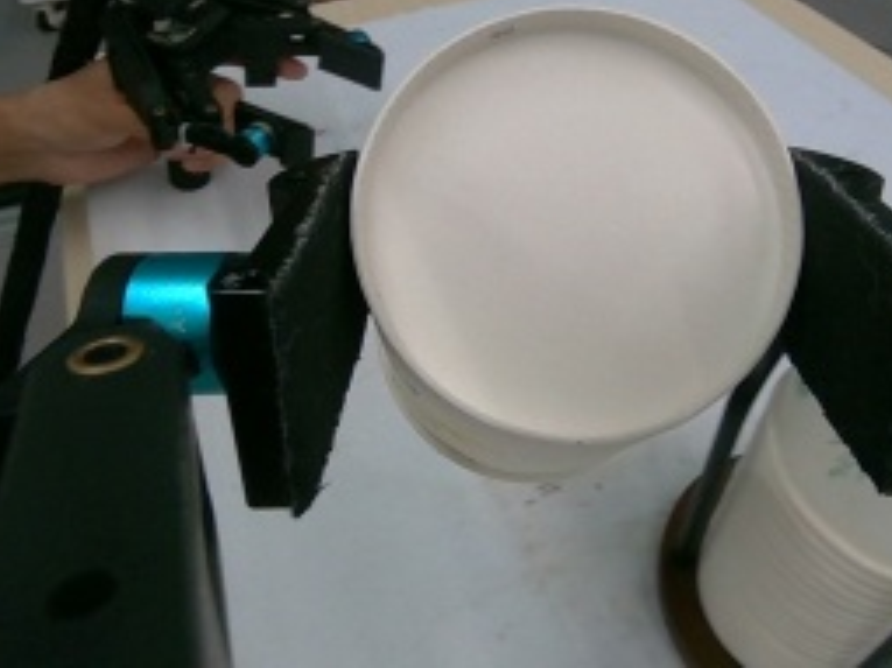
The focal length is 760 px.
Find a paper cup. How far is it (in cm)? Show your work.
Pixel: (575, 204)
Endpoints: (375, 323), (776, 131)
Span in pixels = √((776 − 375)² + (323 − 131)²) = 445 px
Real span ≈ 5.7 cm
Distance from the camera = focal length × real span / span in pixels = 760 × 5.7 / 445 = 9.7 cm
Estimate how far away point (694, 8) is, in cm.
60.9
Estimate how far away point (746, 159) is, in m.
0.101
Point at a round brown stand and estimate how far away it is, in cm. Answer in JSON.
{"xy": [673, 589], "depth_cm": 27.1}
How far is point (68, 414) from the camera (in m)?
0.061
